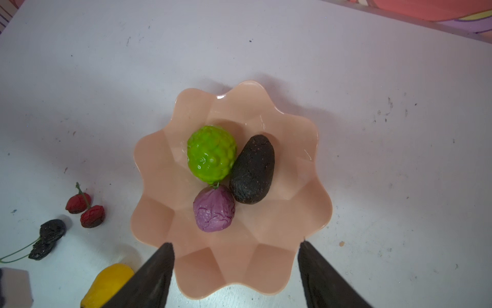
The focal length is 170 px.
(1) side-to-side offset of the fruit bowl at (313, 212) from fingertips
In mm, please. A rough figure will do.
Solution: right by 94 mm
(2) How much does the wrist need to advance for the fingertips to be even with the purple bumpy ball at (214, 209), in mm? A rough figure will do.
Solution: 98 mm
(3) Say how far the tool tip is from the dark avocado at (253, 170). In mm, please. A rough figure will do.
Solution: 128 mm
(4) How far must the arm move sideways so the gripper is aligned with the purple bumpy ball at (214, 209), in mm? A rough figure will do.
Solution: left by 25 mm
